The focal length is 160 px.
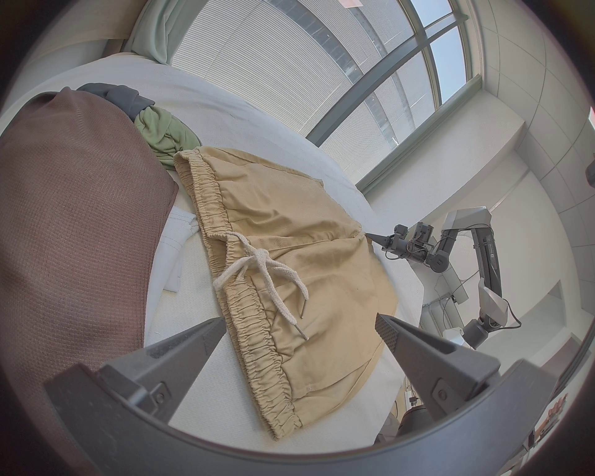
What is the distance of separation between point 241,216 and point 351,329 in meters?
0.23

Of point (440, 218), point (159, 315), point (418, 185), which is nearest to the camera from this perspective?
point (159, 315)

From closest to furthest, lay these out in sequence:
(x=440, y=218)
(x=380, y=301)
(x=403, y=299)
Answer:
(x=380, y=301) → (x=403, y=299) → (x=440, y=218)

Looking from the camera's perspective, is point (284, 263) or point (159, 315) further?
point (284, 263)

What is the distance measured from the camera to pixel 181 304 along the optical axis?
0.11 metres

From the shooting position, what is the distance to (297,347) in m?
0.14

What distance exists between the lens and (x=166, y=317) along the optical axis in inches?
3.67

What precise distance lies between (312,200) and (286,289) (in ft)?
0.91

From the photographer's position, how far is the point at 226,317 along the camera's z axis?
12.7cm

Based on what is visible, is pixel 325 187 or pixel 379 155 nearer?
pixel 325 187

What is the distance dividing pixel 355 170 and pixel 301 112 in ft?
3.35

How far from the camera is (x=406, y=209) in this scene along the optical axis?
5.691 feet

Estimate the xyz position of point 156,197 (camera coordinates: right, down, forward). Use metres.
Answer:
(-0.134, -0.039, 0.121)

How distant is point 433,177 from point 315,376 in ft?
7.46

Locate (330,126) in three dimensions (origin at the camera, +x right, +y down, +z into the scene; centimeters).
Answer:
(29.1, -98.1, 121.2)

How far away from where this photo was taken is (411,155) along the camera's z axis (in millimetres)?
1630

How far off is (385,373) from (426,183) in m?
2.14

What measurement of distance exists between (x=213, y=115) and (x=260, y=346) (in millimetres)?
516

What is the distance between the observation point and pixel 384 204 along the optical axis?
191.5 cm

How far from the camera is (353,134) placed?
1.40 meters

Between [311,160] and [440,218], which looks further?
[440,218]

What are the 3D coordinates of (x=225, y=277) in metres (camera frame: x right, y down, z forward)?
(-0.062, 0.034, 0.132)

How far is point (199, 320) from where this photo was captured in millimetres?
110
